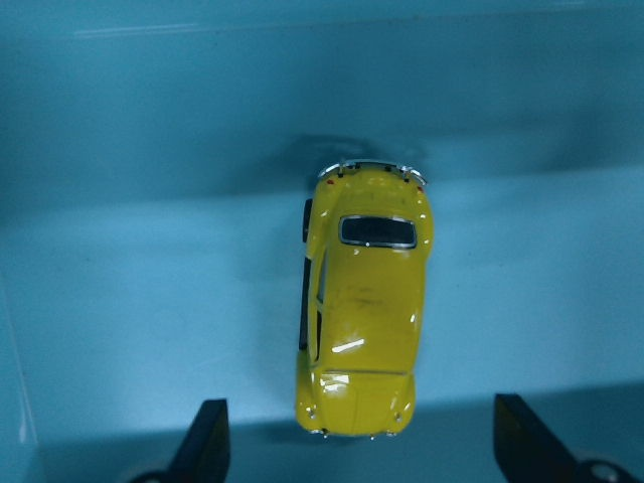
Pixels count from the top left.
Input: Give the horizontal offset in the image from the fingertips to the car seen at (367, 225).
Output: Taken left-right from the claw, the car seen at (367, 225) is located 2 mm to the right.
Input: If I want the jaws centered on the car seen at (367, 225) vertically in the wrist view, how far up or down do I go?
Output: According to the wrist camera, the car seen at (367, 225) sits relative to the claw's center line at 65 mm up.
